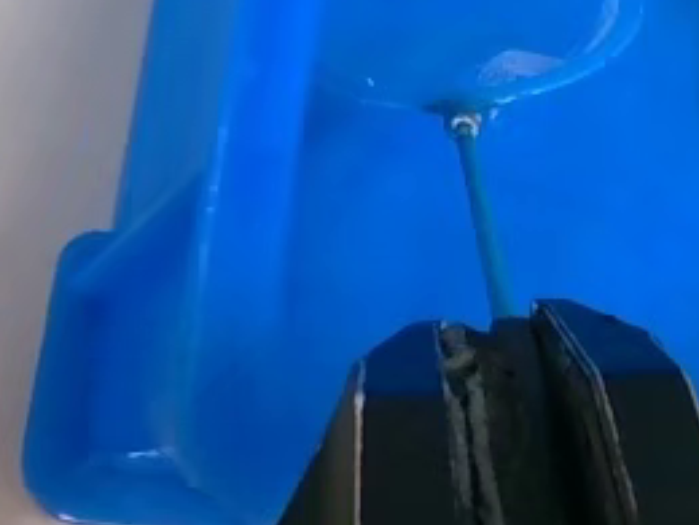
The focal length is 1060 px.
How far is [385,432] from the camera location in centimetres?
7.0

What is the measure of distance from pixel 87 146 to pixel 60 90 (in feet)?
0.036

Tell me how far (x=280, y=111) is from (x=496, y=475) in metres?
0.068

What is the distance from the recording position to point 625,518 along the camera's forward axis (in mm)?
63

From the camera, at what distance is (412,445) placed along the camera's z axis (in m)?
0.069

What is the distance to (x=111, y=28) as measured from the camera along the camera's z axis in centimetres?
19.4

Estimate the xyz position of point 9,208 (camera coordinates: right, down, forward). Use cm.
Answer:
(-5.6, -0.9, 18.0)

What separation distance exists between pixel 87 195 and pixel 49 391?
3.6 centimetres

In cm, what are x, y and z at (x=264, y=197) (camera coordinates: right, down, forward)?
(-1.0, -0.7, 12.3)

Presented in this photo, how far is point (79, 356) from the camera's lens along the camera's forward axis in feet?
0.563

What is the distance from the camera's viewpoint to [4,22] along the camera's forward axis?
0.611 feet

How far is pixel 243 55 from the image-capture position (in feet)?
0.417

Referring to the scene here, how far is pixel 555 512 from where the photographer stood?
69mm

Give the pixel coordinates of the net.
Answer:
(501,71)
